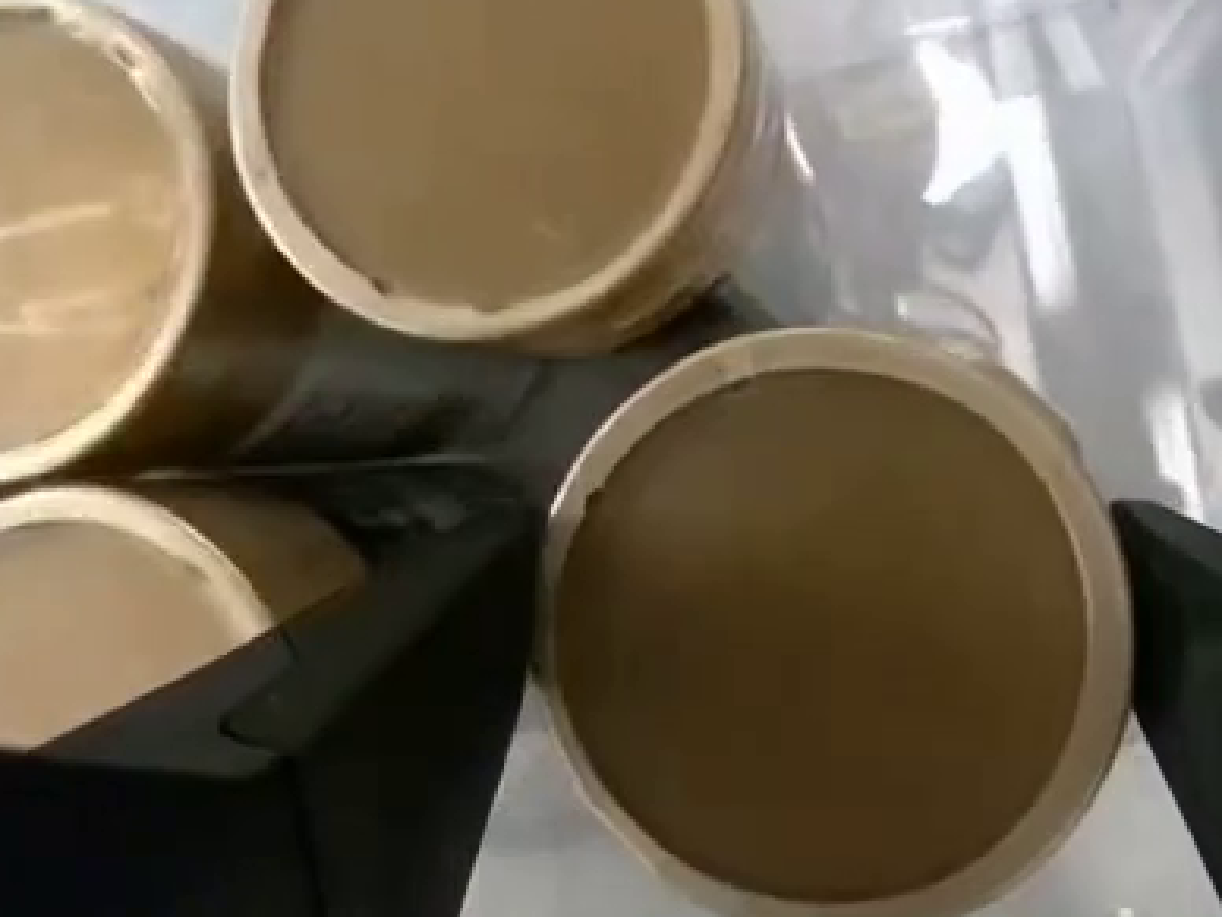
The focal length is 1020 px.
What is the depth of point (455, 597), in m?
0.080
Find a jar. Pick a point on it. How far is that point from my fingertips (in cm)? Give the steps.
Where the fingertips would meet: pixel (832, 553), depth ≈ 11.0 cm
Jar: pixel (833, 625), depth ≈ 9.4 cm
Forward = object depth - fingertip depth = 9.4 - 11.0 = -1.6 cm
Right of the fingertips ≈ -0.1 cm
Down from the fingertips ≈ 0.4 cm
Distance = √(forward² + right² + down²) = √((-1.6)² + (-0.1)² + 0.4²) = 1.7 cm
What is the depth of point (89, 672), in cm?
10.8
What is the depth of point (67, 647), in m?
0.109
